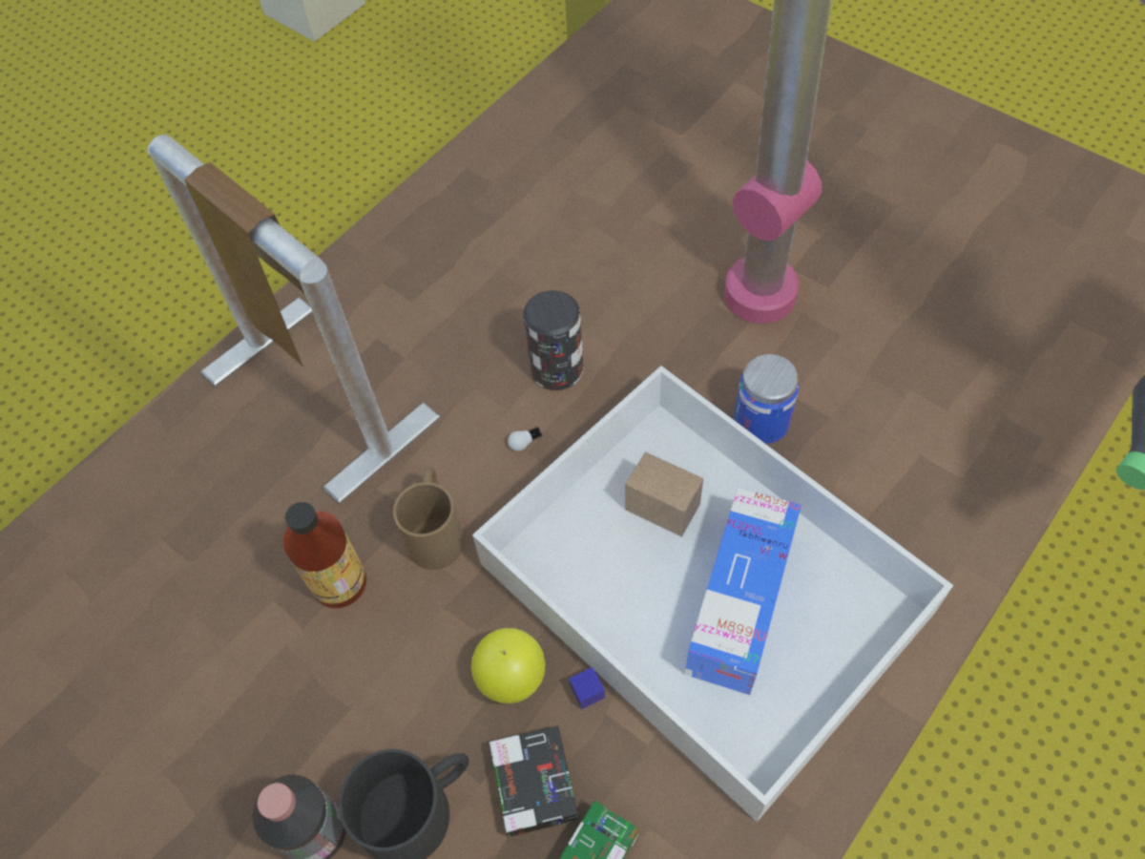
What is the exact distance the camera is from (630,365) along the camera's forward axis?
4.352 feet

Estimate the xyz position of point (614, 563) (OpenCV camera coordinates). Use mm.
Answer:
(48, 150, 1183)

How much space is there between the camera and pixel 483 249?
1436mm

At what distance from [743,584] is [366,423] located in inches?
17.75

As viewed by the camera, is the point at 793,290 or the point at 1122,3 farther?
the point at 1122,3

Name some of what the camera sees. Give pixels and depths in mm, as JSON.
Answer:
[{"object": "box", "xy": [742, 591], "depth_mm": 1084}, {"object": "jar", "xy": [767, 397], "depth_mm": 1174}]

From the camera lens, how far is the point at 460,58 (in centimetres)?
258.0

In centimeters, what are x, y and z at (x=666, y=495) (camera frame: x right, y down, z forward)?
(10.3, 7.2, 115.3)

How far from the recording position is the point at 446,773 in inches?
42.28

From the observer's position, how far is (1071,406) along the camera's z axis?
1268mm

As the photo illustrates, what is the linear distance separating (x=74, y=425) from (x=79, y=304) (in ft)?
1.005

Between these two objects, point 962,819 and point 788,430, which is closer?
point 788,430

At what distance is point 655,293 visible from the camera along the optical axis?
138.4 centimetres

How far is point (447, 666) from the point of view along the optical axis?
1.132 m

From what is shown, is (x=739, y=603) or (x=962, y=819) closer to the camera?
(x=739, y=603)

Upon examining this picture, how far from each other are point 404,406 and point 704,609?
46.6 cm

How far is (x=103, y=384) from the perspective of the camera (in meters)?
2.116

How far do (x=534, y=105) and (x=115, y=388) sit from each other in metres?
1.084
